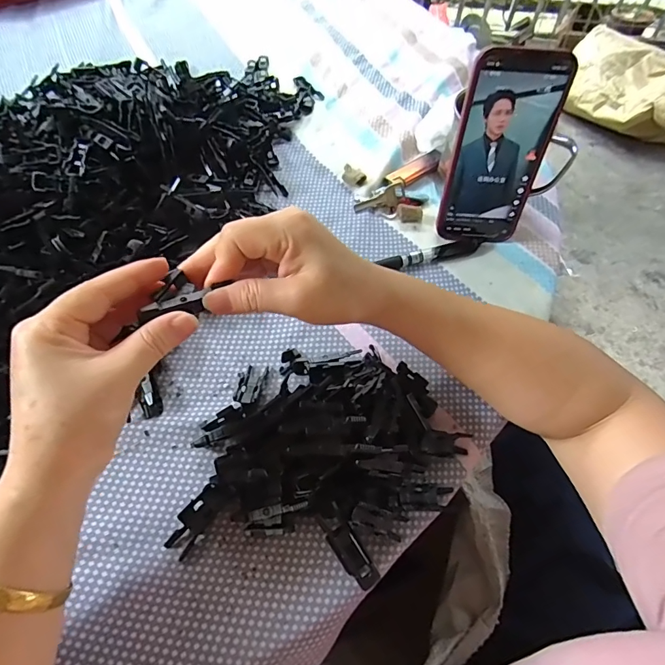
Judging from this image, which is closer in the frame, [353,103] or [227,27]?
[353,103]

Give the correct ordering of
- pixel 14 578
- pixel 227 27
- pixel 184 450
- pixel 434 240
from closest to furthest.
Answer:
pixel 14 578
pixel 184 450
pixel 434 240
pixel 227 27

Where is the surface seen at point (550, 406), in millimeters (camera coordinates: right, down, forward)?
(149, 51, 295)

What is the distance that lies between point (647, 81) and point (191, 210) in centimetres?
235.2

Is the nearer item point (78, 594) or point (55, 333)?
point (55, 333)

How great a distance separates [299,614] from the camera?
0.862 feet

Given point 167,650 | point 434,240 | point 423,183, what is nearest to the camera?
point 167,650

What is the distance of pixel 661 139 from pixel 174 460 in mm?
2401

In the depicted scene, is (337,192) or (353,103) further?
(353,103)

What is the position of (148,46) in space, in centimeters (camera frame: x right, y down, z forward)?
(-25.2, -39.0, 60.4)

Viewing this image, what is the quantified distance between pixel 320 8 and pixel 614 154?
1.722 metres

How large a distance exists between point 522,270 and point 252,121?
322 millimetres

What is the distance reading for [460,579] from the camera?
1.556ft

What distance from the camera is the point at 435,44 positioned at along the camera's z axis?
649 mm

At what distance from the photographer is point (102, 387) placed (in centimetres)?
21.6

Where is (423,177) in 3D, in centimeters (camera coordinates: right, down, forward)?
(10.0, -17.0, 48.1)

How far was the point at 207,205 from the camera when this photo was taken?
0.407m

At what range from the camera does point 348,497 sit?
0.922 feet

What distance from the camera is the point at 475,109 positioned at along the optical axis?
35.2cm

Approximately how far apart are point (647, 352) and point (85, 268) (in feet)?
5.106

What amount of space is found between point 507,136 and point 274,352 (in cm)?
26.4

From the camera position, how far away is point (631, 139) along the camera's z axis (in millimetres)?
1925

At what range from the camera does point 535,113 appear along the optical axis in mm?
350
